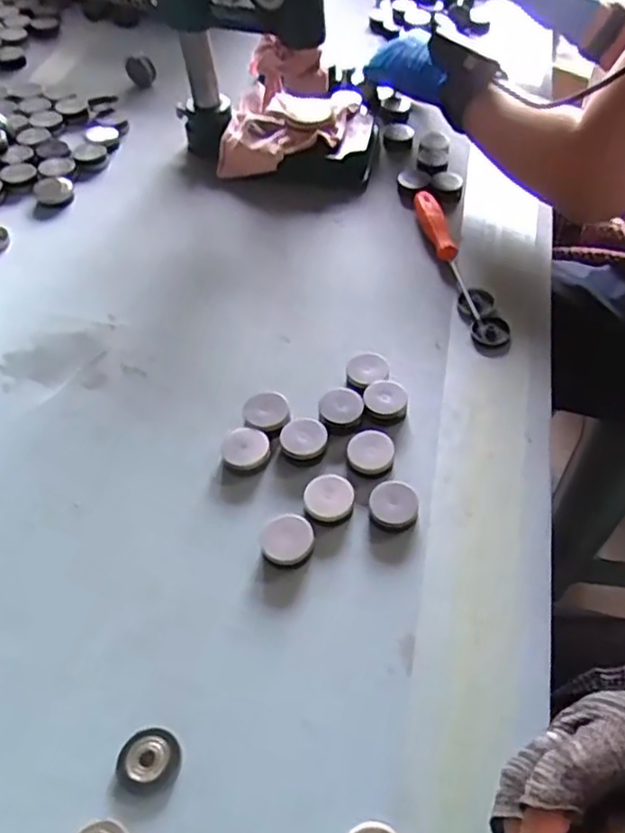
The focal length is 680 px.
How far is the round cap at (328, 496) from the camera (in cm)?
46.7
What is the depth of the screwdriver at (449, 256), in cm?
63.1
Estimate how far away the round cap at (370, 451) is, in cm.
48.8
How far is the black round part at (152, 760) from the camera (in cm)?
36.4
